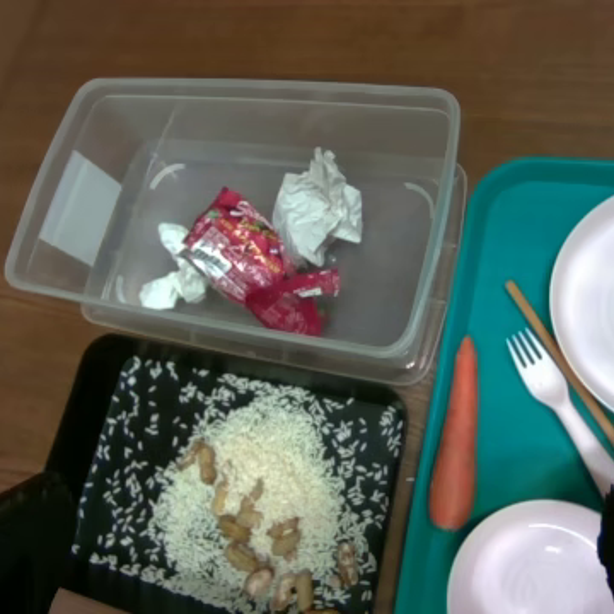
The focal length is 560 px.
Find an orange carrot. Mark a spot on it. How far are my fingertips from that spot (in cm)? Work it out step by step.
Where the fingertips would meet: at (334, 504), depth: about 9.5 cm
Orange carrot: at (457, 452), depth: about 36.8 cm
Forward = object depth - fingertip depth = 36.8 - 9.5 = 27.3 cm
Right of the fingertips: about 7.9 cm
Down from the fingertips: about 6.2 cm
Straight-line distance = sqrt(forward^2 + right^2 + down^2) = sqrt(27.3^2 + 7.9^2 + 6.2^2) = 29.1 cm
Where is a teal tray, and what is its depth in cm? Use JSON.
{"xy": [536, 195], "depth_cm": 43.0}
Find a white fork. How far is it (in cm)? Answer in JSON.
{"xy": [539, 374], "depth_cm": 38.4}
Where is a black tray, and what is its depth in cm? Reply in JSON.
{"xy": [111, 587], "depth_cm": 41.9}
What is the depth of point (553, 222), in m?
0.42
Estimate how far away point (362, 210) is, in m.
0.46
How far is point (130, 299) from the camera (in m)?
0.49
